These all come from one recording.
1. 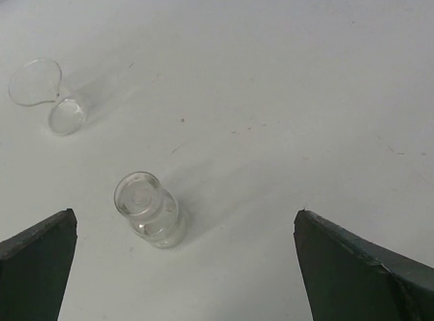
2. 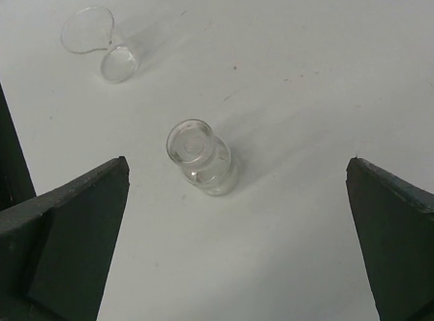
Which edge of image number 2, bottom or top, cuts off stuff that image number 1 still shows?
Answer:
top
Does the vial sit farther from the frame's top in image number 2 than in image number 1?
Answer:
no
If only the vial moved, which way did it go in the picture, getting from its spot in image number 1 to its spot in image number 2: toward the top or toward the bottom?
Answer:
toward the top
